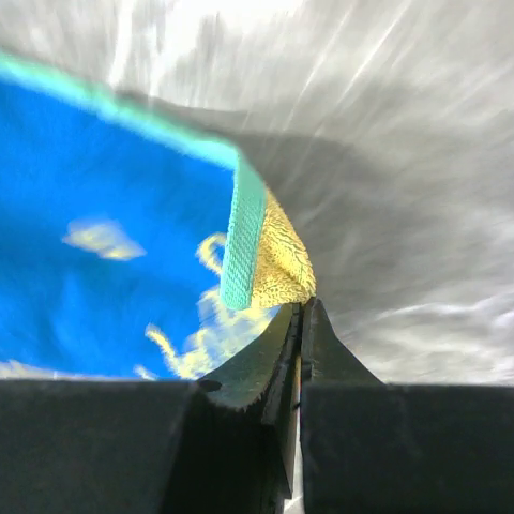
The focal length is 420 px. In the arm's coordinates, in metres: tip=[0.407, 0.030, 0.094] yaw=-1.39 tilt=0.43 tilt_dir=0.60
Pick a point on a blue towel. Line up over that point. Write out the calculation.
Blue towel: at (76, 236)
Going straight down, the gripper lands at: (339, 219)
Gap right in the image ≈ -0.154 m
Gap up in the image ≈ -0.018 m
Image right, in the arm's axes = (cos(yaw), sin(yaw)) = (cos(-1.39), sin(-1.39)) = (0.180, -0.984)
Image up, in the arm's axes = (-sin(yaw), cos(yaw)) = (0.984, 0.180)
Move = gap right × image right + gap up × image up = -0.154 × (0.180, -0.984) + (-0.018) × (0.984, 0.180) = (-0.045, 0.148) m
Target = tip + move = (0.407, 0.030) + (-0.045, 0.148) = (0.362, 0.178) m
Length of the move = √((-0.045)² + 0.148²) = 0.155 m
Lined up already (within 0.02 m)? 0.155 ≥ 0.02, so no
